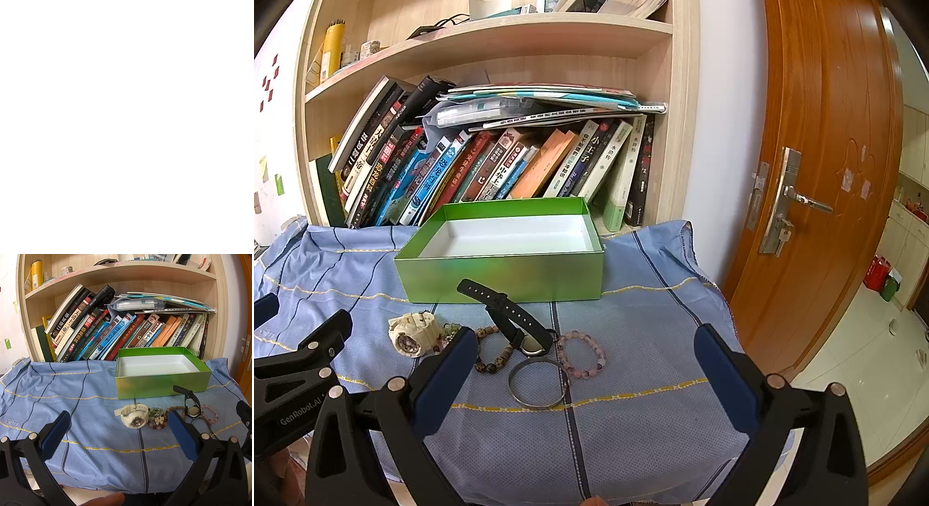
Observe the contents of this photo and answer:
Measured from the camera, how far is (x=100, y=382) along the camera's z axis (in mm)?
398

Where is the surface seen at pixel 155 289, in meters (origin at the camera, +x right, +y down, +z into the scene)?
(0.160, -0.454, 0.464)

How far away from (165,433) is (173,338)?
377 millimetres

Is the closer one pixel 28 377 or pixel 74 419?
pixel 74 419

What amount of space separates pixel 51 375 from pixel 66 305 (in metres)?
0.309

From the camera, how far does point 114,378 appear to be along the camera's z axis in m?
0.411

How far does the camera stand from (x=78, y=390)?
37.2 cm

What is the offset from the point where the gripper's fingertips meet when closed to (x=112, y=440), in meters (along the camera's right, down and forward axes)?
(-0.018, 0.093, 0.091)

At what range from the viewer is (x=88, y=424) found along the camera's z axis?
0.842 ft

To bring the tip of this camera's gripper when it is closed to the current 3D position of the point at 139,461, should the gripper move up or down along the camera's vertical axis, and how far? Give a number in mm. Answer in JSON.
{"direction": "down", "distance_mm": 119}

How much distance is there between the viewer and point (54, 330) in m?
0.415

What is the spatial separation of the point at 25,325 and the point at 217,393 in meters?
0.780

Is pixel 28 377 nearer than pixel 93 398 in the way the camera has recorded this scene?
No

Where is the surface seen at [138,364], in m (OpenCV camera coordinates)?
(0.052, -0.065, 0.479)

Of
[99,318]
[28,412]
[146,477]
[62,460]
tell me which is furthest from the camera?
[99,318]

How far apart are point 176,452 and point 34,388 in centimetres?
52.8

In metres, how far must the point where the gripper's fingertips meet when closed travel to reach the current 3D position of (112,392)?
0.227

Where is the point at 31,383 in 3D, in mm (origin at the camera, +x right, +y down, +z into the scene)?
(-397, 20, 387)

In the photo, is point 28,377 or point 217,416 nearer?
point 217,416

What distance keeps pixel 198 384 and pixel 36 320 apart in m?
0.678

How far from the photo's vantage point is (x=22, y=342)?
0.572m

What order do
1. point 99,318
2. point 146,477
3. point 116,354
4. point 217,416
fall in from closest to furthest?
point 146,477 → point 217,416 → point 99,318 → point 116,354

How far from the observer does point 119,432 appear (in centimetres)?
24.0

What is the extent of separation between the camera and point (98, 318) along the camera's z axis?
0.373m

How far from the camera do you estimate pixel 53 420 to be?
0.260 metres

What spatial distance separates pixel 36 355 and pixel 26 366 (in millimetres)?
81

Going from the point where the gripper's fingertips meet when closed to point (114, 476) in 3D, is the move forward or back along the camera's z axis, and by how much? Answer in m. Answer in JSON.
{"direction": "forward", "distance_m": 0.022}
